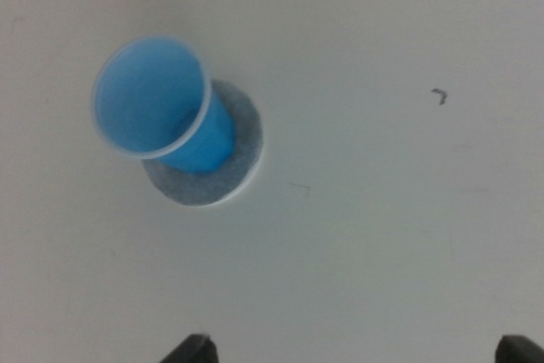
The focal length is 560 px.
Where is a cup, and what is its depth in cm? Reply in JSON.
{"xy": [164, 120], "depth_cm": 37.2}
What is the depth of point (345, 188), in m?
0.389
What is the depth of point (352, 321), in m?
0.372
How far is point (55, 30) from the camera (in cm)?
44.1
